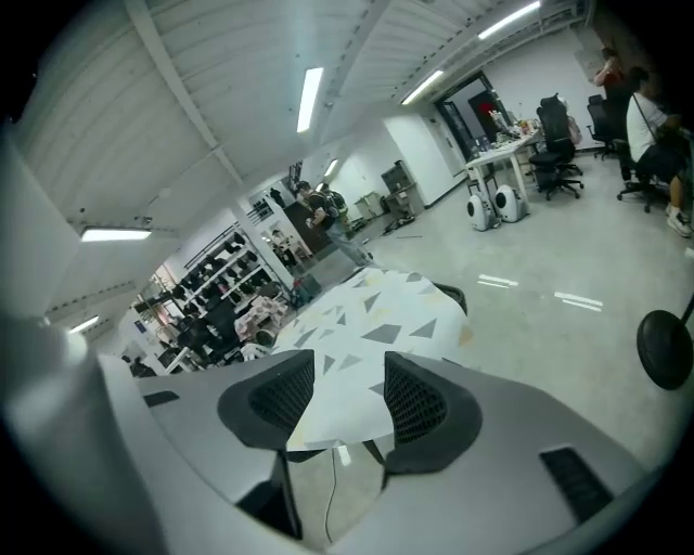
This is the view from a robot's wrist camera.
Between the point at (290, 338) and the point at (482, 309), which is at greater depth? Answer in a sentence. Ranking the point at (290, 338) and the point at (482, 309) by depth, the farther comes out as the point at (482, 309).
Between the point at (265, 312) and the point at (266, 249), which is at greater depth? Answer in a sentence. Ranking the point at (265, 312) and the point at (266, 249) by depth, the farther comes out as the point at (266, 249).
Between the point at (259, 298) and the point at (245, 149), which is at greater depth? Answer in a sentence. Ranking the point at (259, 298) and the point at (245, 149) by depth, the farther comes out as the point at (245, 149).
Quick one: depth of the point at (217, 350) in m? Answer in a sentence. From the lens, the point at (217, 350) is about 1.96 metres away.
Next, the distance between the point at (482, 309) and the point at (266, 249). (in m) Answer in a sentence. A straight line from the point at (482, 309) to the point at (266, 249) would be 3.83 metres long.
